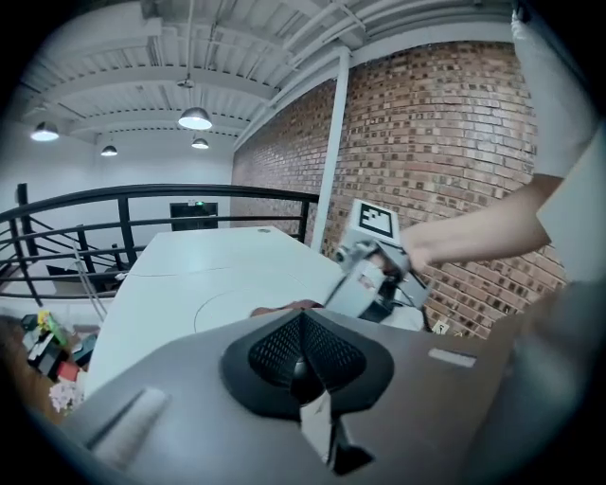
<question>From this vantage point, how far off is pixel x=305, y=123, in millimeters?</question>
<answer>That's 1492 mm.</answer>
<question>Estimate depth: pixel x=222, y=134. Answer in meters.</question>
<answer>4.174 m.</answer>
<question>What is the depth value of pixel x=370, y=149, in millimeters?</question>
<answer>932 mm from the camera.</answer>
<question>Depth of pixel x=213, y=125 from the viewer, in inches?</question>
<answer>I'd estimate 118.0 in.</answer>
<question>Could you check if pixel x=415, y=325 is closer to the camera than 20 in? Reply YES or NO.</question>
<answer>YES</answer>
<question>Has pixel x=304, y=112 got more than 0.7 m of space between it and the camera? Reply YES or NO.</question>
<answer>YES</answer>
